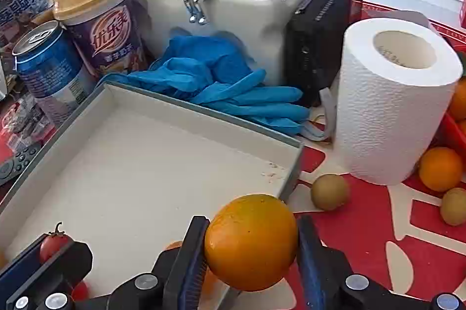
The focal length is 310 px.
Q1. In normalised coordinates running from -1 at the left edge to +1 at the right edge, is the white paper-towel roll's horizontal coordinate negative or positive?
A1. positive

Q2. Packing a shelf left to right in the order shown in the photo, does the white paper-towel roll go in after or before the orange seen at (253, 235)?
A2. after

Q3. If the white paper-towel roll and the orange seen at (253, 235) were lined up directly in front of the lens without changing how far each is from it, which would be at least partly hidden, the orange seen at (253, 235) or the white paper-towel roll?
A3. the white paper-towel roll

